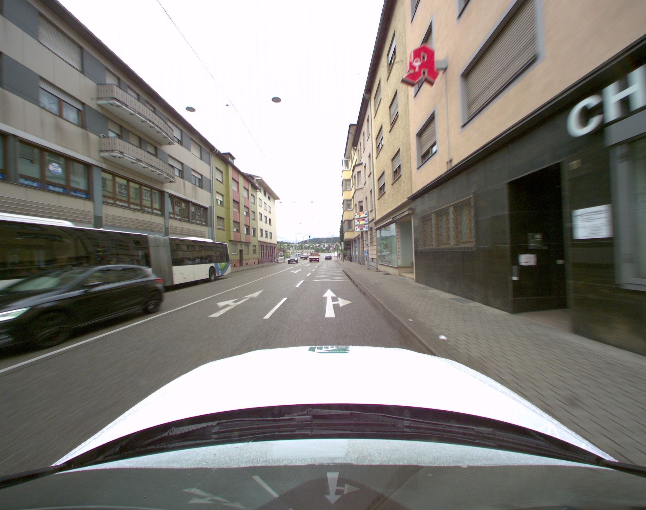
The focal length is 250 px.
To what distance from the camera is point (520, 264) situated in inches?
214

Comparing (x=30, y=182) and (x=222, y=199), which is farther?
(x=222, y=199)

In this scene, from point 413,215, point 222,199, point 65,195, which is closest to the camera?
point 413,215

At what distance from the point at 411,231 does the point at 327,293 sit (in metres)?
4.94

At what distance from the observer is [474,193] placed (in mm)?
6601

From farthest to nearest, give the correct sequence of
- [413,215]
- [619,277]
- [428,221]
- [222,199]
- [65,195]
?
[222,199] → [65,195] → [413,215] → [428,221] → [619,277]

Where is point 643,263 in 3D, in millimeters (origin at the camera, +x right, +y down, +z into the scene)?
(4004, 100, 3104)

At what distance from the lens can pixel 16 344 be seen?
4.35 metres

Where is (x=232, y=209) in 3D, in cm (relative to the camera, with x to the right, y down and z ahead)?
(-1213, -602, 3367)

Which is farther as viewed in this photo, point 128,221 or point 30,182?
point 128,221

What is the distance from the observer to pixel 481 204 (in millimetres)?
6286

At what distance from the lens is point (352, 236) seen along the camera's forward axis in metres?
39.1

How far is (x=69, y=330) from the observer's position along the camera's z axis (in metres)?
4.82

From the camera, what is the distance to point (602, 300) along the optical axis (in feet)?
11.8

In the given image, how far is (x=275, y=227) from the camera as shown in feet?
208

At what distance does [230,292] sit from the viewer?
36.4ft

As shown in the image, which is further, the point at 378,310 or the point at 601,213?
the point at 378,310

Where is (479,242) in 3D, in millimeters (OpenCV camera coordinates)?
(3996, -328, 6379)

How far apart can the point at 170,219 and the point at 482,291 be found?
2238cm

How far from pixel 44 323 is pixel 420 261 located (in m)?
11.2

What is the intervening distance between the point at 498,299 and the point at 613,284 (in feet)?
8.48

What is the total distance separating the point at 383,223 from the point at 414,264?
551 cm

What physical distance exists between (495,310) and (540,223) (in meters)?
2.14
